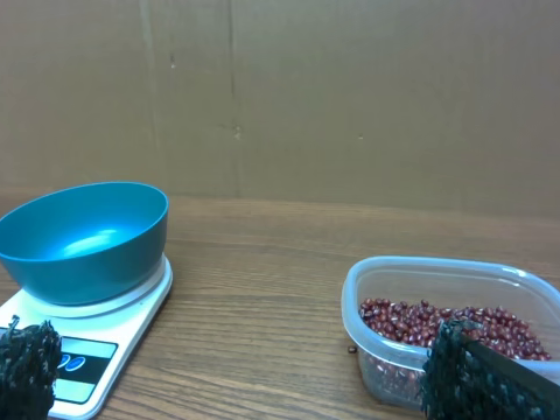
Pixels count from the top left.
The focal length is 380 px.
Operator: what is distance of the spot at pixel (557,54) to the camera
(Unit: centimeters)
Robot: 49.6cm.
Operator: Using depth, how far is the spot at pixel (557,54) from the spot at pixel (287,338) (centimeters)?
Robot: Approximately 48.0cm.
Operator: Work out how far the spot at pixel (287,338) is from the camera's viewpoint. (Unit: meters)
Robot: The camera is 0.355m from the spot at pixel (287,338).
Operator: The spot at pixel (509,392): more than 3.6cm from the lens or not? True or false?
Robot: true
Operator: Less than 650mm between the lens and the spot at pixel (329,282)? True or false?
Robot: true
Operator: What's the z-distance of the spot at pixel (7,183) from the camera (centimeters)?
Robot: 72.5cm or so.
